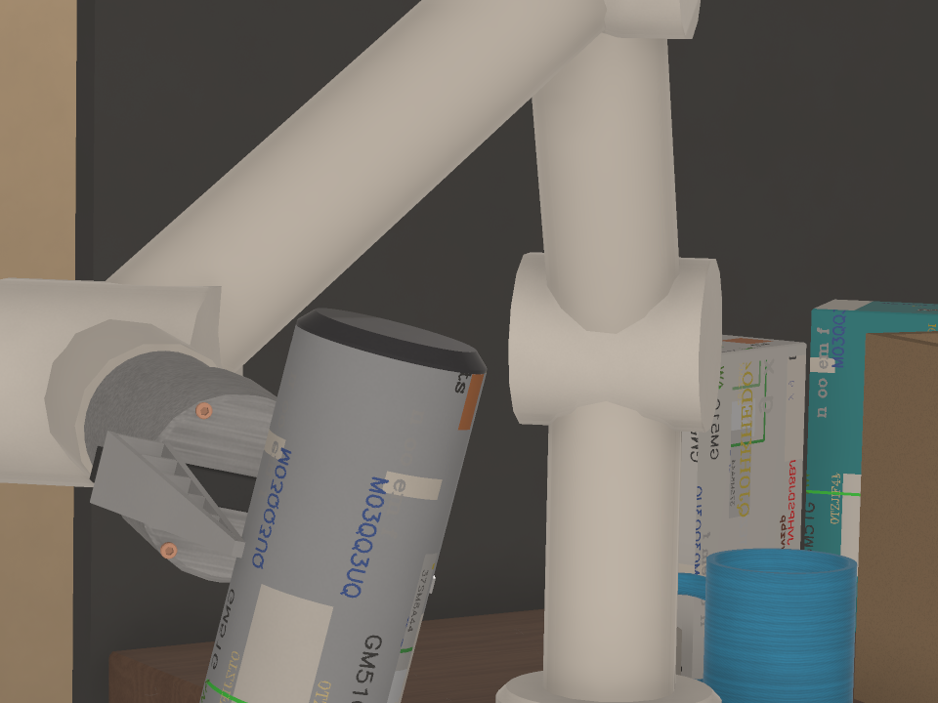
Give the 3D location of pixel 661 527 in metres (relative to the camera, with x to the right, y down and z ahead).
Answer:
(0.079, 0.072, 1.345)

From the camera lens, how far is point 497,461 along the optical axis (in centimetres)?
171.2

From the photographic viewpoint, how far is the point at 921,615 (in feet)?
4.835

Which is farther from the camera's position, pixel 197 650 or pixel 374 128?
pixel 197 650

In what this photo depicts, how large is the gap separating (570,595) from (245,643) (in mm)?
478

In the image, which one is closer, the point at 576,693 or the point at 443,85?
the point at 443,85

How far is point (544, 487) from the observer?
1.729 meters

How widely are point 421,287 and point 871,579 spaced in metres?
0.299

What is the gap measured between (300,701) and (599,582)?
1.562ft

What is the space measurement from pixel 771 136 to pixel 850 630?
437mm

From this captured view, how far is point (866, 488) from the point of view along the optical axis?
59.57 inches

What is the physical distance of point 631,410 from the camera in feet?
4.373

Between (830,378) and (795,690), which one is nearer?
(795,690)

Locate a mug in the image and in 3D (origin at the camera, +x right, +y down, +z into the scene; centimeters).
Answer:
(777, 625), at (13.1, 11.6, 139.9)

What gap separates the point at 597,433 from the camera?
133.5cm

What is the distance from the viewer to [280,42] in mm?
1619

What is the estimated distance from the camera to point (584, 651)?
1.346 metres

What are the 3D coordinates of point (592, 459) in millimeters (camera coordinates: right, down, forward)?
(50, 44, 1337)
